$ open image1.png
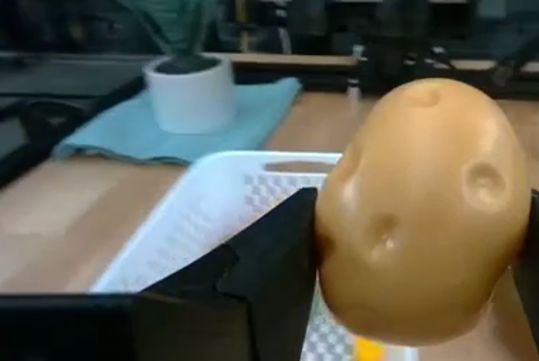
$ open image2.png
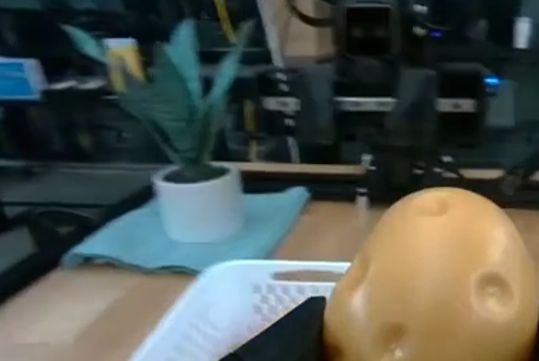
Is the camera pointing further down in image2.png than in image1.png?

no

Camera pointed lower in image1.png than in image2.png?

yes

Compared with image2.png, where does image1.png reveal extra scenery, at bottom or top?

bottom

